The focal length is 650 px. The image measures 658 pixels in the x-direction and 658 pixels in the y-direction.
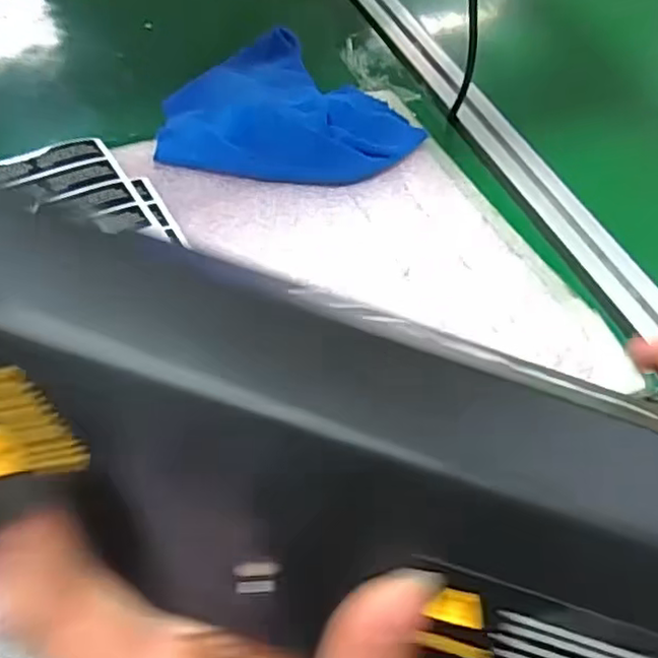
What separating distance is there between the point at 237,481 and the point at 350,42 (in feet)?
1.841

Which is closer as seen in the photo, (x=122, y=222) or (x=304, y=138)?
(x=122, y=222)

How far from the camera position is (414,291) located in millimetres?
453

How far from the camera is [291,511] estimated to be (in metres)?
0.143

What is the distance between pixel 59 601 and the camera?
0.383ft

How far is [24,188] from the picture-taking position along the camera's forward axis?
1.478 feet

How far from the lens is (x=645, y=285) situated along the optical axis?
0.484 m

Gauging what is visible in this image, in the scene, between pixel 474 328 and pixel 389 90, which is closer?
pixel 474 328

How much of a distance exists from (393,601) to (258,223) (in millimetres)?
365

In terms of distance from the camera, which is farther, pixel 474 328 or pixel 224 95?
pixel 224 95

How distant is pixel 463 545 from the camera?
14.7 centimetres

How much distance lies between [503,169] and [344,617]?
47.5 cm

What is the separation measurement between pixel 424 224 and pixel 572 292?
0.117 m

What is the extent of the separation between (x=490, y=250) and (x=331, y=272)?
12.0cm

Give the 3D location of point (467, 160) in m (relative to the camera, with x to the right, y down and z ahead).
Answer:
(0.119, -0.144, 0.553)

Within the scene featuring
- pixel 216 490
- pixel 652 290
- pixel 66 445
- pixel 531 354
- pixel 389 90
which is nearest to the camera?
pixel 66 445

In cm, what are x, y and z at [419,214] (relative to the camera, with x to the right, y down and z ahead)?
(6.9, -8.7, 49.0)

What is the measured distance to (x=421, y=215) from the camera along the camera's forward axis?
49.0 centimetres

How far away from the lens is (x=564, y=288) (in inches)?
18.21

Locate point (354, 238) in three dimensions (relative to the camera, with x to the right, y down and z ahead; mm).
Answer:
(19, -67, 476)

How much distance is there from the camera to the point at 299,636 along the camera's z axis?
14.4 cm

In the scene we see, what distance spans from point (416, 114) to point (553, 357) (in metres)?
0.264

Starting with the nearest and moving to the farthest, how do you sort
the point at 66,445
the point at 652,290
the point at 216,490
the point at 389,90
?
1. the point at 66,445
2. the point at 216,490
3. the point at 652,290
4. the point at 389,90
